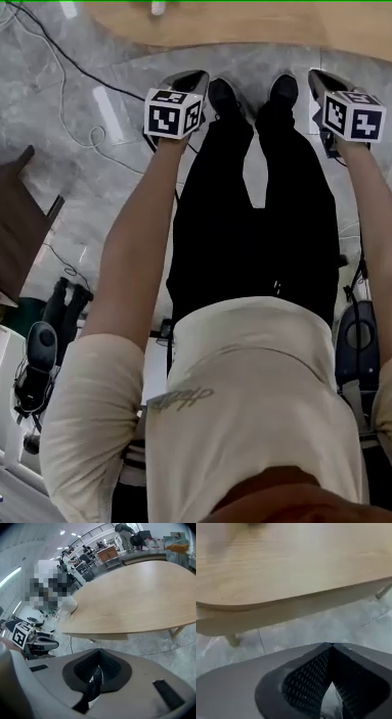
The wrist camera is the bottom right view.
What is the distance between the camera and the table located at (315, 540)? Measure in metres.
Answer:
0.204 metres.
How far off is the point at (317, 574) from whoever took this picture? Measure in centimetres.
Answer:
18.7 centimetres.
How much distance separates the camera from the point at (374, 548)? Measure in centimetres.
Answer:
23.4 centimetres.
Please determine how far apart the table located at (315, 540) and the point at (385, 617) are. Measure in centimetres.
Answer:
83.1 centimetres.
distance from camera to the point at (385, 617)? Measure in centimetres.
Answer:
77.9 centimetres.
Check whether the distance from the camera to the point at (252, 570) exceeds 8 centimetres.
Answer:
Yes.
